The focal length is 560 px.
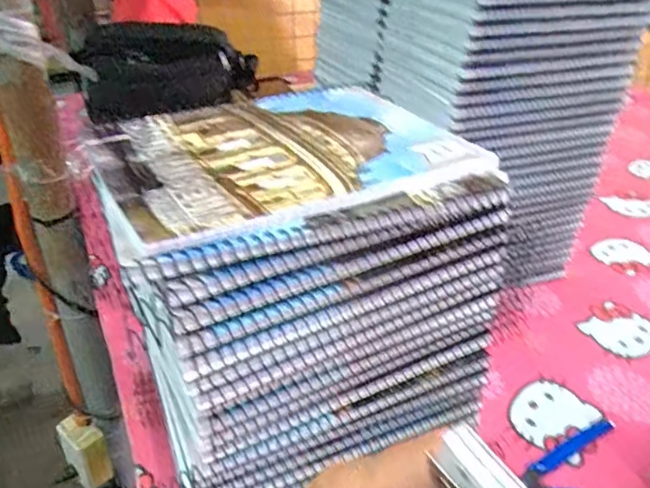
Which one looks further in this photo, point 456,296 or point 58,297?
point 58,297

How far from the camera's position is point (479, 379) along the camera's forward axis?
0.373 m

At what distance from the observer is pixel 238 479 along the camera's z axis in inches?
12.41

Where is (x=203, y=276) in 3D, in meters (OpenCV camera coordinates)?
(-0.053, 0.014, 0.243)

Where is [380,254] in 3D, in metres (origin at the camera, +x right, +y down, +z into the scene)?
(0.028, 0.005, 0.287)

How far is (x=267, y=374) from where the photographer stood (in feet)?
0.923

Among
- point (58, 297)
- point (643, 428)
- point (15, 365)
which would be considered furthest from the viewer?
point (15, 365)

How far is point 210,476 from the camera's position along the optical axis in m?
0.304

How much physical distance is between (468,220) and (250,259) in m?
0.130

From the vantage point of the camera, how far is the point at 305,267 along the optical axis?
267 mm

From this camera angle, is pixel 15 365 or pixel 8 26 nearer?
pixel 8 26

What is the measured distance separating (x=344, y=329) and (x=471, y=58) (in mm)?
294

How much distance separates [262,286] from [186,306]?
0.036 m

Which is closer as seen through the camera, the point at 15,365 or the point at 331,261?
the point at 331,261

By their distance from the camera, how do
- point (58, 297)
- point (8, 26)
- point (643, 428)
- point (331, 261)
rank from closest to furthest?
point (331, 261) < point (643, 428) < point (8, 26) < point (58, 297)

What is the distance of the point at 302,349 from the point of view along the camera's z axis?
0.933 ft

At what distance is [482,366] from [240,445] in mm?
166

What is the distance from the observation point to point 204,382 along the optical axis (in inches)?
10.29

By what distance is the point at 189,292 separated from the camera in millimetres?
240

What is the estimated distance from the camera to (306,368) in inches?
11.58

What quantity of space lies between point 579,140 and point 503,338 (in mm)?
212

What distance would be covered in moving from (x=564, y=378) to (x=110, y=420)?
30.15 inches

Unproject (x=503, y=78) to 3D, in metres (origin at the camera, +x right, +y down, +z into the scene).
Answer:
(0.158, -0.146, 0.501)
